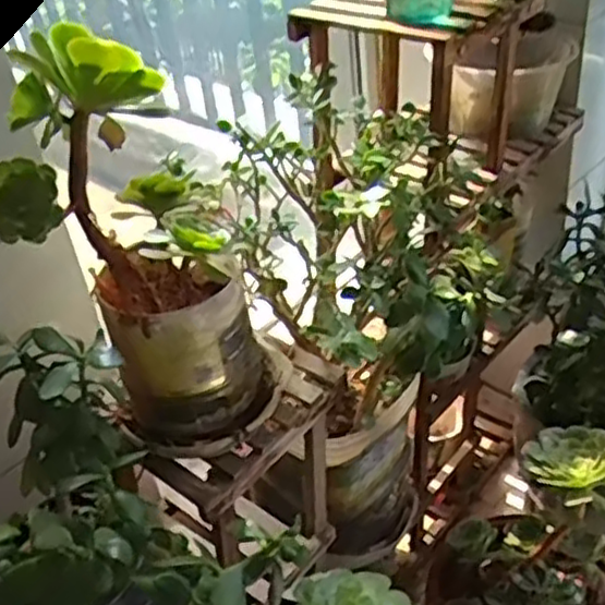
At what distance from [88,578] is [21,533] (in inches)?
4.78

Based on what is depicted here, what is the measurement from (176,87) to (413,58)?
52.43 inches

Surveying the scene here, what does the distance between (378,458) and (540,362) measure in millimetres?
353

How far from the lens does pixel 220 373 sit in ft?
2.657

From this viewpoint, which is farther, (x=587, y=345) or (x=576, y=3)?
(x=576, y=3)

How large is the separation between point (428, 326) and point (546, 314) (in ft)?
1.742

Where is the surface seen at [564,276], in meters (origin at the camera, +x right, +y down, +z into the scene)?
(0.395, -0.039, 1.148)

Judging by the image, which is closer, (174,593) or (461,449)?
(174,593)

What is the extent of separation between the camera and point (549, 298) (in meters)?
1.293

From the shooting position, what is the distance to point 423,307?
0.854 m

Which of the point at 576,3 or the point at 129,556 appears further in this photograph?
the point at 576,3

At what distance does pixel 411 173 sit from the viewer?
1.070 meters

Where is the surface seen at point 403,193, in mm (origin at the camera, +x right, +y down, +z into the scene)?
(129, -139, 966)

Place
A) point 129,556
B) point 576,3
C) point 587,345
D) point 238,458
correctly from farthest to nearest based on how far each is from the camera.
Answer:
point 576,3 > point 587,345 > point 238,458 > point 129,556

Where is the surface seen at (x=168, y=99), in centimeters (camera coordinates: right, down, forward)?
(-41.6, -62.9, 235.5)

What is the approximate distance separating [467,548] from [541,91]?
27.43 inches

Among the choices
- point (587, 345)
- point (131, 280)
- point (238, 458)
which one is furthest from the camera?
point (587, 345)

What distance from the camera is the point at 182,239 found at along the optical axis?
0.719 meters

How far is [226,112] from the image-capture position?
7.273 ft

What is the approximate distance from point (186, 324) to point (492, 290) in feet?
1.205

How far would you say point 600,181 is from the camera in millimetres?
1589

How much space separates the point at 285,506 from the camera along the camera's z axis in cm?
118.2

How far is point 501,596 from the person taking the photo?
103.8 centimetres
